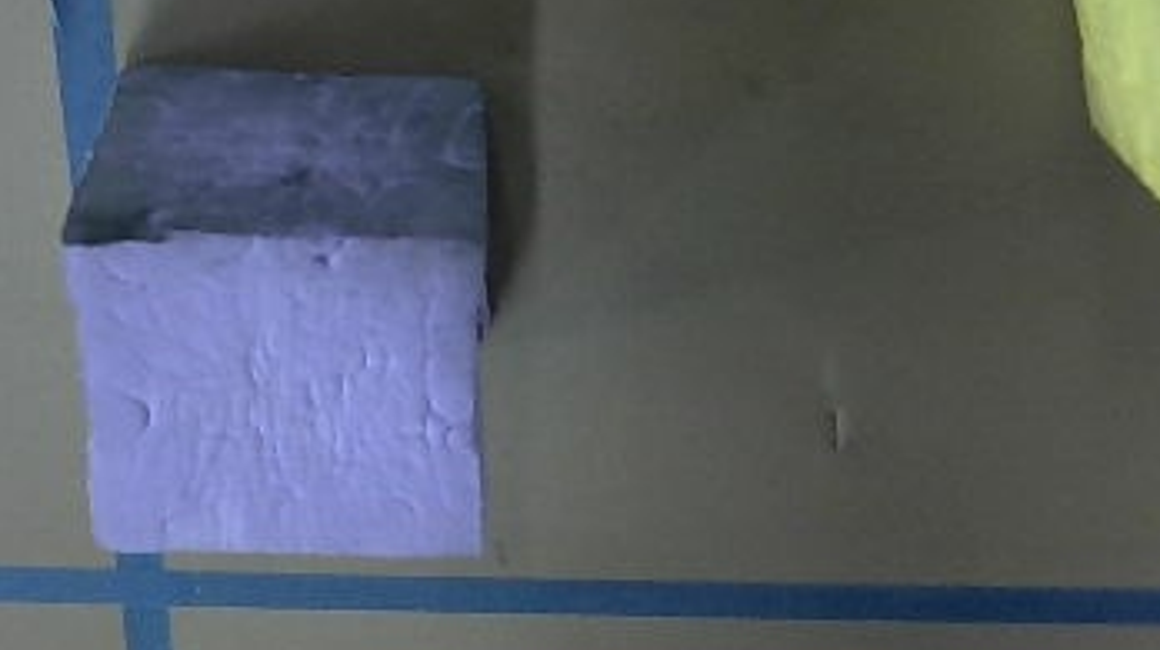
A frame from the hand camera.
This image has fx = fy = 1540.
Does the purple block measure less than 2 cm from side to side?

No

What's the range from the camera to the purple block? Round it.

It's 21 cm away.

